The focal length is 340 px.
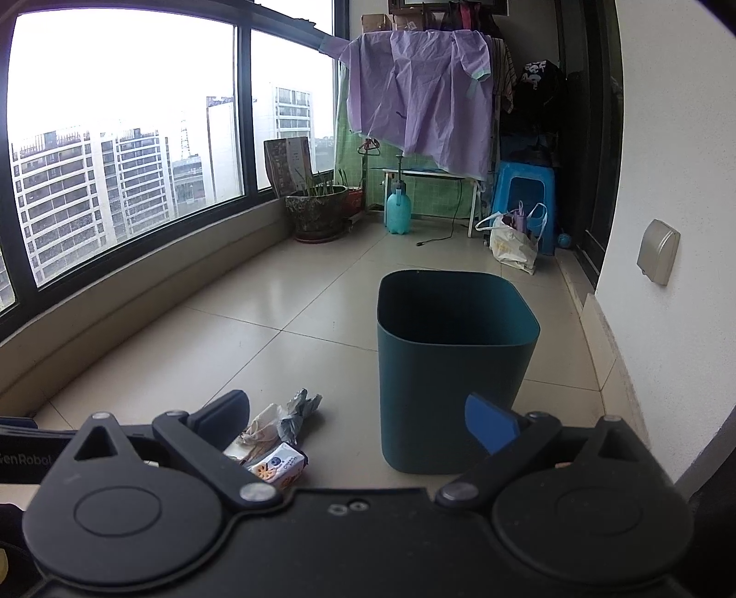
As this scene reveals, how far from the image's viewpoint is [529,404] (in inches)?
26.06

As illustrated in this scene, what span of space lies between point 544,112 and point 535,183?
55.2 cm

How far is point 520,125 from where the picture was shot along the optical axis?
4.960 feet

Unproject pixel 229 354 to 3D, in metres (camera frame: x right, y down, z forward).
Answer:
(-0.357, 0.108, 0.844)

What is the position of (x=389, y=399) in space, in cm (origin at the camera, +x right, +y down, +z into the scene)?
(3.4, 11.8, 45.9)

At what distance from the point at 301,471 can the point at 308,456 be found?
56 millimetres

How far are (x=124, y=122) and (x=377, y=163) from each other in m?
1.348

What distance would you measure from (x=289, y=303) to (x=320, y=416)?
19.75 inches

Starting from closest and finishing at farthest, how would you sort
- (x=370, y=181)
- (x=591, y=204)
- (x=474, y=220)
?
(x=591, y=204) < (x=474, y=220) < (x=370, y=181)

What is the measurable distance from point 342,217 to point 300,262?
1.397ft

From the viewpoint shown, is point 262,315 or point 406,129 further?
point 406,129

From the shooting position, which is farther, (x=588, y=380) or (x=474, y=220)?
(x=474, y=220)

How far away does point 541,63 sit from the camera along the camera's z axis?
1327 mm

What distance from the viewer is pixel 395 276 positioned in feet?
1.816

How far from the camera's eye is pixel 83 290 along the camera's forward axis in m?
0.731

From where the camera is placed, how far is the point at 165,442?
0.069m

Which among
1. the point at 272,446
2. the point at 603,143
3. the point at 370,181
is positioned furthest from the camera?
the point at 370,181

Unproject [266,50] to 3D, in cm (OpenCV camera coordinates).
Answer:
(-49.4, -131.0, 127.2)

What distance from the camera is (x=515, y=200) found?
4.772 ft

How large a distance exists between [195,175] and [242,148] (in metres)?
0.284

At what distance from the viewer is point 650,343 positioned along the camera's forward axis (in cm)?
48.9

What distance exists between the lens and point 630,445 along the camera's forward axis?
0.065 metres
